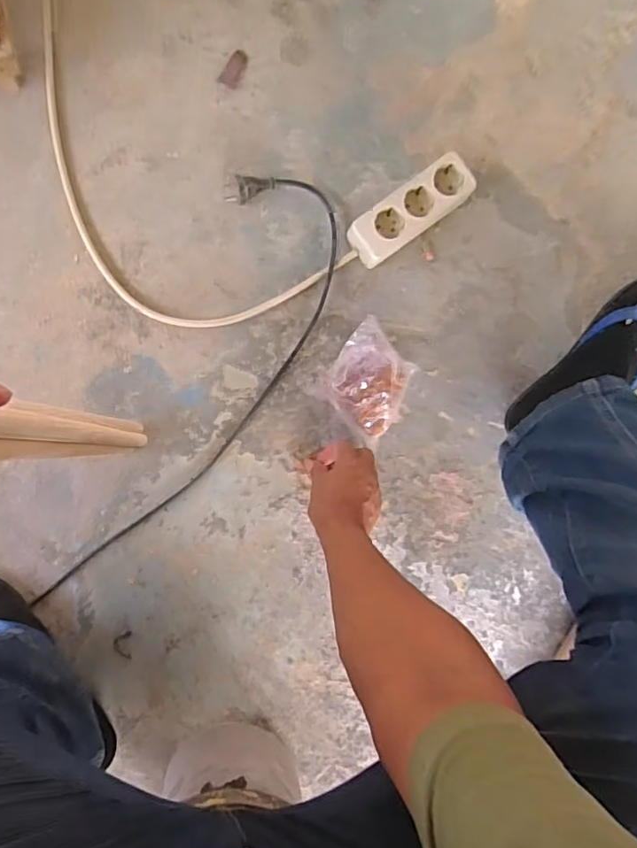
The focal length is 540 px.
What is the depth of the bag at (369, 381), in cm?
68.3
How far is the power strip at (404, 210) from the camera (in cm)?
68.0
